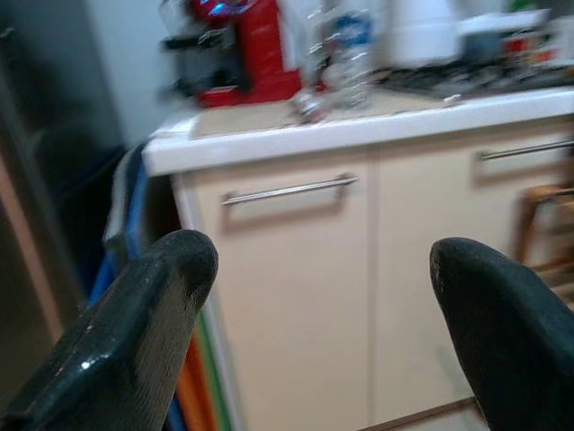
**How far does the point at (241, 374) sit from the point at (112, 291), in metres?**
0.680

**How far does the point at (275, 326) sit from the point at (249, 293), in metres?**
0.088

**How far does the point at (121, 205) sit from the point at (234, 247), in metres?**
0.174

**Please report the distance between the lens and the point at (239, 14). (Unit: metres)**
0.791

**How far is the point at (121, 205) from me, looking through this camera, in metres?**
0.501

**Which is at less depth: the point at (241, 374) or the point at (112, 291)?**
point at (112, 291)

**Please tell me the depth of the point at (249, 293) as seen from the camera. (Unit: metres)**
0.618

**What distance is the point at (275, 326) from the camera at, in metres?**
0.658

